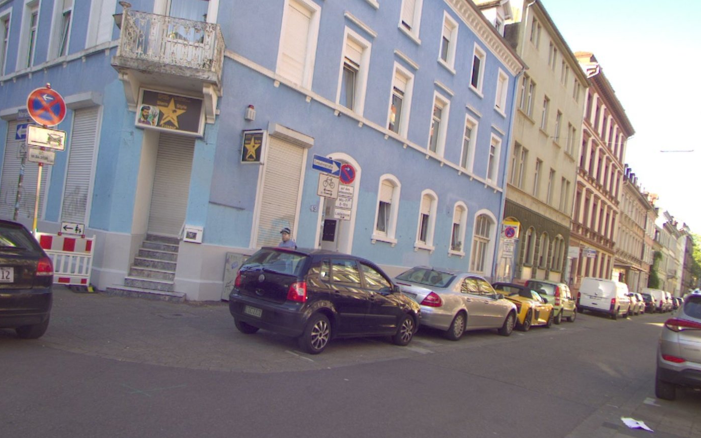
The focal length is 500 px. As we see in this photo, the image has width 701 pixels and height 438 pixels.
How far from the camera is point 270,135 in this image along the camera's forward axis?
37.9 feet

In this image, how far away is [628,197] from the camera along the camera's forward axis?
167 feet

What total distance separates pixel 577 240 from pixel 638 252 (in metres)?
29.8

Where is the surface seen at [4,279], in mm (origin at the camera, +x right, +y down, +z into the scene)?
(-3685, 618, 5114)

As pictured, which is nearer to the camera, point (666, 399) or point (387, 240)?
point (666, 399)

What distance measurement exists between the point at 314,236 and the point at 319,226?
1.01 feet

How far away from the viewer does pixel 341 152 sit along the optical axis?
13972mm

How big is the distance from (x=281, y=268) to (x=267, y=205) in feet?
14.4

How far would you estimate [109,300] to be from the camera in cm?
941

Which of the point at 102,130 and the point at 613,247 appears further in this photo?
the point at 613,247

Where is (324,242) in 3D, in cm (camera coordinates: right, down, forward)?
(-79, 69, 1504)

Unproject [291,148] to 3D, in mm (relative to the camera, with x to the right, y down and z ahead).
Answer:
(-1459, -1669, 12302)

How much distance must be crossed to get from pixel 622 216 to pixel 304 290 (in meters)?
49.9

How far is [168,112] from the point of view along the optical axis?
10.2 m

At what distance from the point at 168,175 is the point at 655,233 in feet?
240

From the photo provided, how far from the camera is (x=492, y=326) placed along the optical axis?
1214 centimetres

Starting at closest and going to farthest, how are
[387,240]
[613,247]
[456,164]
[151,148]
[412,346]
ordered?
[412,346], [151,148], [387,240], [456,164], [613,247]

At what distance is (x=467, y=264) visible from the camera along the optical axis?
21.3m

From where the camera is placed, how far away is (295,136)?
1204 cm

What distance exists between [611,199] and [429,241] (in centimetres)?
3213

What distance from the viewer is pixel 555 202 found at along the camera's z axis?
30990mm

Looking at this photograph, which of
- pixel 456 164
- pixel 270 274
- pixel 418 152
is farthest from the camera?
pixel 456 164

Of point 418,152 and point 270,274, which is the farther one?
point 418,152
